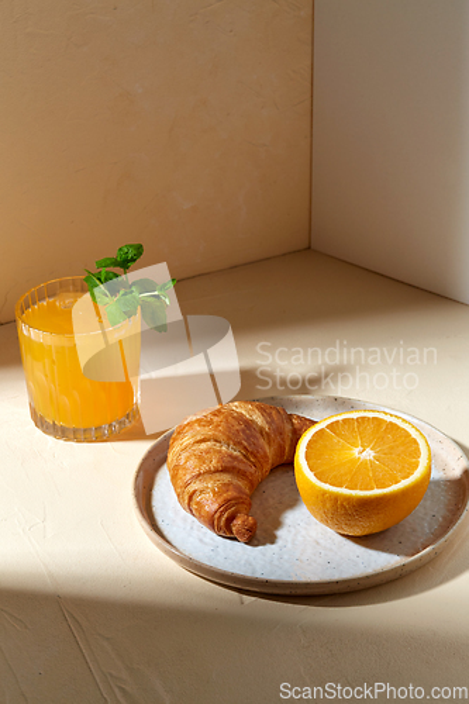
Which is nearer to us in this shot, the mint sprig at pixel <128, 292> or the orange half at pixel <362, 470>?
the orange half

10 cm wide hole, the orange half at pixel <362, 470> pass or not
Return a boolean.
true

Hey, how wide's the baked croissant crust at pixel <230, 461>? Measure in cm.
5.8 cm

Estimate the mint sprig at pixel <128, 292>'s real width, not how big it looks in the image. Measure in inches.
2.4 in

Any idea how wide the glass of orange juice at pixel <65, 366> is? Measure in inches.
3.1 in

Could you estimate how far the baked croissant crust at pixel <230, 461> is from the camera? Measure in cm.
61.1 cm

